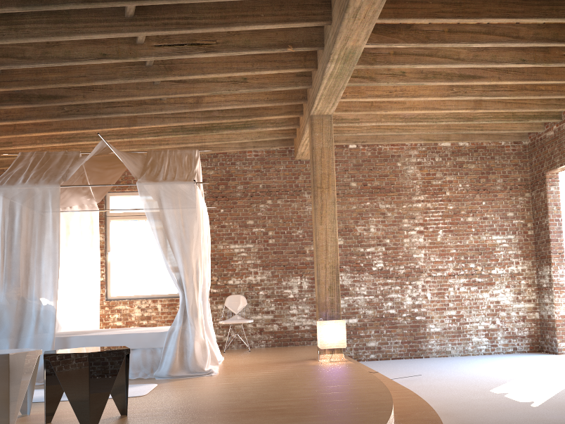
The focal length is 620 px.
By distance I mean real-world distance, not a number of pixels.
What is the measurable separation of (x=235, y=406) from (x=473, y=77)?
535 centimetres

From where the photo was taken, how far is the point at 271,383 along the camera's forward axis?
18.6 feet

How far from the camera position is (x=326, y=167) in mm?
7949

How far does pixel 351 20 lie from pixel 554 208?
6409 mm

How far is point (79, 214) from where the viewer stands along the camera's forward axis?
8.57 metres

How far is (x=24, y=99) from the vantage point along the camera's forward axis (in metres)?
7.48

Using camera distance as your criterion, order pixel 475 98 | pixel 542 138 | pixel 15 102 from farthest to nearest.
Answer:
pixel 542 138 > pixel 475 98 > pixel 15 102

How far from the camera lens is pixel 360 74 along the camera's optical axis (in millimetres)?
7774

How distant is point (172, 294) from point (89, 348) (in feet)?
19.7

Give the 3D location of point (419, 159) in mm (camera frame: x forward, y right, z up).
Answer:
(10767, 2369, 910)

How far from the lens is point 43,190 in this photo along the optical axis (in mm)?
6783

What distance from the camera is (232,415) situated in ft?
13.5

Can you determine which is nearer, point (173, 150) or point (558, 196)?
point (173, 150)

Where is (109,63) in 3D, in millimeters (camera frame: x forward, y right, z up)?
(6999, -1908, 1623)

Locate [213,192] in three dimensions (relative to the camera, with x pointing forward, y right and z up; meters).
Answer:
(10.48, -1.15, 0.32)

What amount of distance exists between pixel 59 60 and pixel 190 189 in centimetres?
183

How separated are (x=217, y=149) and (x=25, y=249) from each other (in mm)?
4423

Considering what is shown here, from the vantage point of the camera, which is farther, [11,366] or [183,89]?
[183,89]

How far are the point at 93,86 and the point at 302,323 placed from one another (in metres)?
5.01

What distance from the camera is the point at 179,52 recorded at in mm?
6453

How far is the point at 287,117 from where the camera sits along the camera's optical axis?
8.91 meters

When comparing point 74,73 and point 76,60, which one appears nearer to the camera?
point 76,60

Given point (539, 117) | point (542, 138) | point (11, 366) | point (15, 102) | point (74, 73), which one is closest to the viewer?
point (11, 366)
